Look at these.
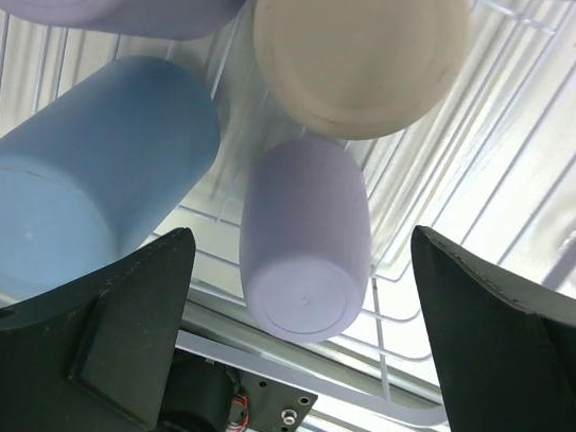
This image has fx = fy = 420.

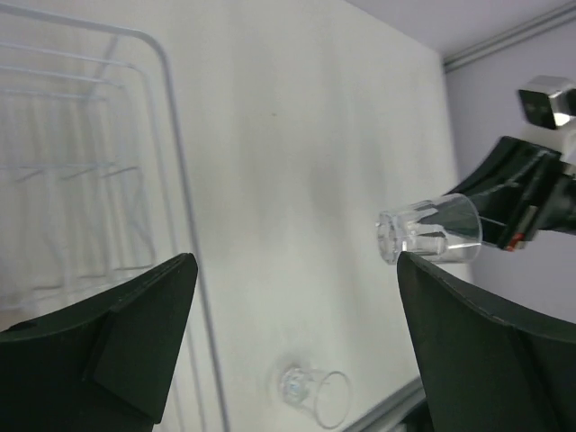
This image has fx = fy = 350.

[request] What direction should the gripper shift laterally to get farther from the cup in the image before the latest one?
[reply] right
